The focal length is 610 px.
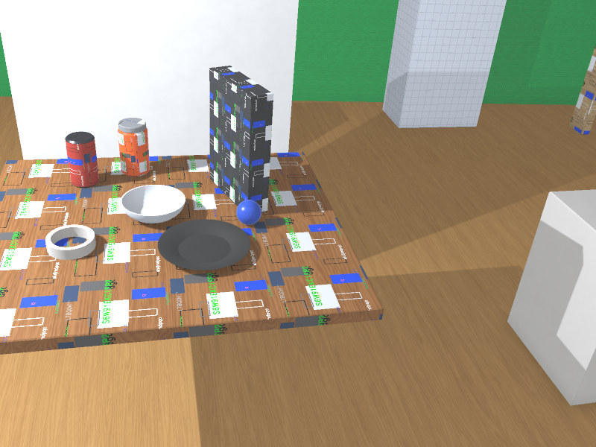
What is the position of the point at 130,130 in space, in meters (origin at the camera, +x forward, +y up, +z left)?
(1.482, 0.224, 0.406)

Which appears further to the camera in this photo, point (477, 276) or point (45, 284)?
point (477, 276)

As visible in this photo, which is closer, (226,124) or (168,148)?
(226,124)

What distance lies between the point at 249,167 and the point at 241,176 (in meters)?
0.053

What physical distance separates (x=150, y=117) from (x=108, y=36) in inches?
10.24

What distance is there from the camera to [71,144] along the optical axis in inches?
55.94

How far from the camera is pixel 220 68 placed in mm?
1415

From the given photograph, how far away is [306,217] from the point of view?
1.438 meters

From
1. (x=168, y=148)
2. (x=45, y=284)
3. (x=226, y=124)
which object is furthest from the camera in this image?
(x=168, y=148)

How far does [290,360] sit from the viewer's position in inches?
78.44

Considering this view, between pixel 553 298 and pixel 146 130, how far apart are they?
53.49 inches

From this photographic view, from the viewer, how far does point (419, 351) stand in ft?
6.808

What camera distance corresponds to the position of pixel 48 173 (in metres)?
1.532

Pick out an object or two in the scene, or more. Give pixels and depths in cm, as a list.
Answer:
- can (82, 159): 144.2 cm
- bowl (153, 203): 143.1 cm
- jar (133, 147): 150.2 cm
- ball (249, 211): 135.7 cm

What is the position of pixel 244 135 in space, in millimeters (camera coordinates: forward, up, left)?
(1340, 192, 117)

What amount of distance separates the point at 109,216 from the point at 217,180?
0.925 feet

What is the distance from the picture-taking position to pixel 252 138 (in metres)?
1.327

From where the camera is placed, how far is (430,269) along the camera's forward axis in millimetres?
2494
